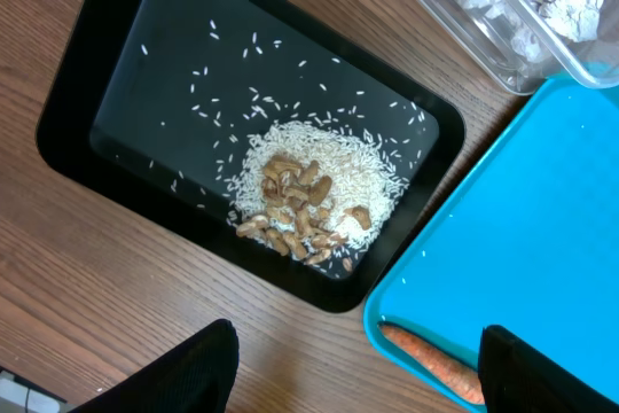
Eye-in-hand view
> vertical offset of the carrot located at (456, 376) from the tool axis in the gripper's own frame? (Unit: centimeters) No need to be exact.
down 21 centimeters
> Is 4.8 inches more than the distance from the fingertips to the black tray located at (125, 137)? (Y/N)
N
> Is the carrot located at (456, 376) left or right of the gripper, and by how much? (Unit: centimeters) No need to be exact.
right 9 centimeters
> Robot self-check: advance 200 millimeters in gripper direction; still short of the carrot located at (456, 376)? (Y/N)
N
